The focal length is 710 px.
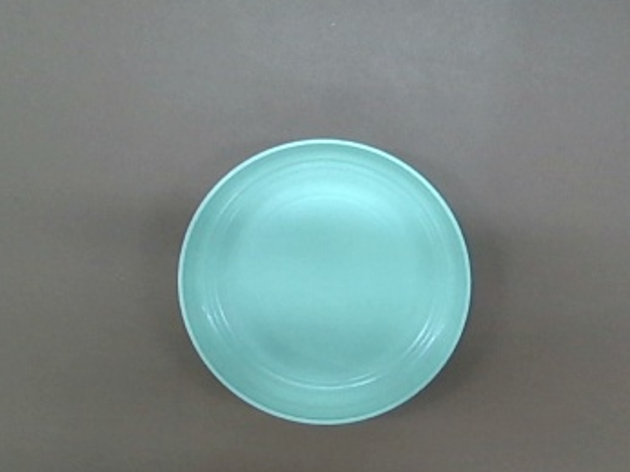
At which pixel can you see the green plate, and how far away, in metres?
(324, 280), 0.499 metres

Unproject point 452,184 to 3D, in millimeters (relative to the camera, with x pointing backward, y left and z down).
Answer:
(-488, -97, -36)

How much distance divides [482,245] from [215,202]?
0.617 feet

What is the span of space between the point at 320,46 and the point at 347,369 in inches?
8.95

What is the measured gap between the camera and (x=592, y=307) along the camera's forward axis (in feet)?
1.621

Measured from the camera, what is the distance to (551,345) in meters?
0.500

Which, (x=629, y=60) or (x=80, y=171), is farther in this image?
(x=80, y=171)

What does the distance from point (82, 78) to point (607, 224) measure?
379 mm

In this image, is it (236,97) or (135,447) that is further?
(135,447)

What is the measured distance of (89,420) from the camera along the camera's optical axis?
0.532 m

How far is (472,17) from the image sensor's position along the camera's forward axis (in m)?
0.469

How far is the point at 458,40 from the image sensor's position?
1.551ft

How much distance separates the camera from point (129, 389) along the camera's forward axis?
52.6 centimetres

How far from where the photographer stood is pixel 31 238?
513mm

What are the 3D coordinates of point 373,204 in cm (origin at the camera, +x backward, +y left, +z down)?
(-48.7, -4.1, -2.2)

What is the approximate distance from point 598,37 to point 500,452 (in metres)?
0.306

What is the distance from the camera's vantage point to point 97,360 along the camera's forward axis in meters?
0.524
